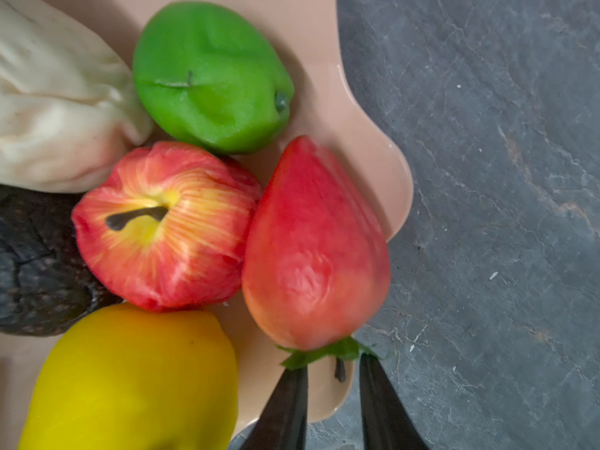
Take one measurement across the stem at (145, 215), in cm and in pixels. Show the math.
Actual span ~ 2.1 cm
Edges: (106, 225), (168, 210)
Apparent span = sqrt((168 - 106)**2 + (225 - 210)**2) = 64 px
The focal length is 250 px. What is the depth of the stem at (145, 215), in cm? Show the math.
Depth = focal length * actual span / apparent span = 250 * 2.1 / 64 = 8.2 cm
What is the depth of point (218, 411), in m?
0.085
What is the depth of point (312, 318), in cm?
7.3
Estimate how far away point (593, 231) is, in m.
0.232
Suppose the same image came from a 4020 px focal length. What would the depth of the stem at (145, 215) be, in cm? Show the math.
Depth = focal length * actual span / apparent span = 4020 * 2.1 / 64 = 131.9 cm
